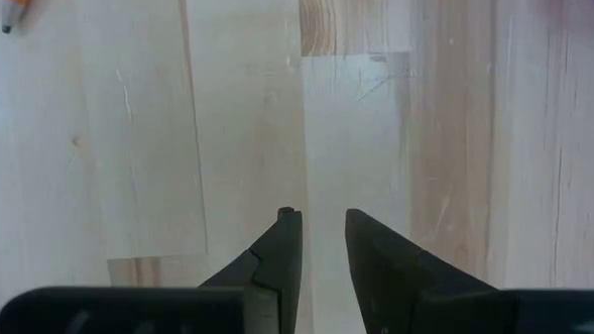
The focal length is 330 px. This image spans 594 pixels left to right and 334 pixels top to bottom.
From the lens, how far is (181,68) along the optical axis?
12.8 cm

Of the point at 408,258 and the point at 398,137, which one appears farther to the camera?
the point at 398,137

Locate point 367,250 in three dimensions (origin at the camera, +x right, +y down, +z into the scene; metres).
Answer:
(0.018, 0.021, 0.083)

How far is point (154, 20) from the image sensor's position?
0.125 metres

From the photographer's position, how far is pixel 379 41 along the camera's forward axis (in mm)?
130

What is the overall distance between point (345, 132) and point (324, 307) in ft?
0.254

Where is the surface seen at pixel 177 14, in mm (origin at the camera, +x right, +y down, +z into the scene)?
(-46, -59, 125)

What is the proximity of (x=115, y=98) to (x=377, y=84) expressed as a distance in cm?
10.5

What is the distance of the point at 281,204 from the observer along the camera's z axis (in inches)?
5.43

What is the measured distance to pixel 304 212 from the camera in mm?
139

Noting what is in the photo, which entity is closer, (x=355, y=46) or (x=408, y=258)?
(x=408, y=258)

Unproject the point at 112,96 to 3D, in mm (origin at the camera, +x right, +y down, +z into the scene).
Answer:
(-73, -28, 129)

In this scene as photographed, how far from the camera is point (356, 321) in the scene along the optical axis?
0.147 meters

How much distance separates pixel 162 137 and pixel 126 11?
0.164ft

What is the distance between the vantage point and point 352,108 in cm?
13.3

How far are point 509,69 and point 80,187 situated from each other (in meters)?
0.183

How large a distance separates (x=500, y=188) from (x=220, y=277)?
0.129 meters

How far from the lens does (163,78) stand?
0.422ft

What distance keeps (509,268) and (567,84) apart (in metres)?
0.082

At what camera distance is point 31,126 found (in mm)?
129

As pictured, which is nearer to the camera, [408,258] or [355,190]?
[408,258]
